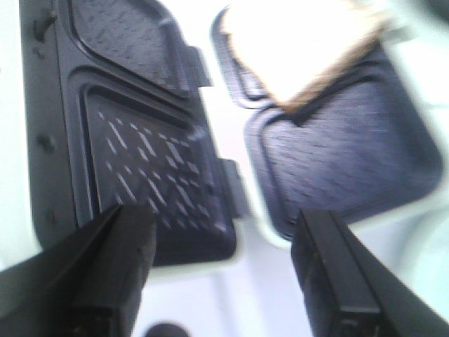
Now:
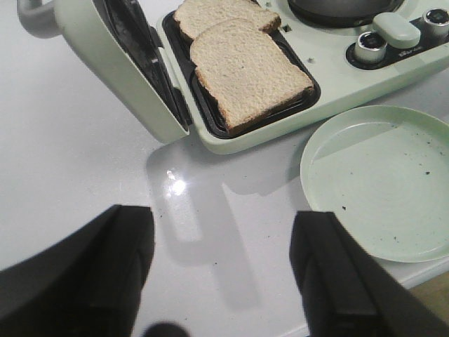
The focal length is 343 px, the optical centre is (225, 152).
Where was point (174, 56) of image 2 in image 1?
[226, 94]
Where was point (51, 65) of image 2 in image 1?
hidden
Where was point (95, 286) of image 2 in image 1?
on the gripper
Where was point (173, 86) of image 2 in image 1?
[226, 159]
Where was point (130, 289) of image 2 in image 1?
on the gripper
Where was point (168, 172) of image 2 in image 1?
hidden
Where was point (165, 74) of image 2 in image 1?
[213, 141]
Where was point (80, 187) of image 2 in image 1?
hidden
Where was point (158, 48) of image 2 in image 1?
[204, 89]
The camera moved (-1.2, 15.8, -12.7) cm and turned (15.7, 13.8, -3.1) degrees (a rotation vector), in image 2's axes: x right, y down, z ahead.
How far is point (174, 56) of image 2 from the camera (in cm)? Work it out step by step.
In image 1: (226, 94)
Lens distortion: small
With the camera's turn undone = (226, 94) rotated by (-15.7, -13.8, 3.1) degrees = (142, 187)
Shift in y = 187 - 56 = 131 px
Pixels from centre = 187 - 152 = 35 px
Depth = (focal length * move down - pixels from centre * move ahead) / shift = (343 * 15.8 - 35 * (-12.7)) / 131 = (5419.4 - (-444.5)) / 131 = 5863.9 / 131 = 44.8 cm
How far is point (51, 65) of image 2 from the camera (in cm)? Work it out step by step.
In image 1: hidden, so can't triangulate
Depth: about 57.9 cm
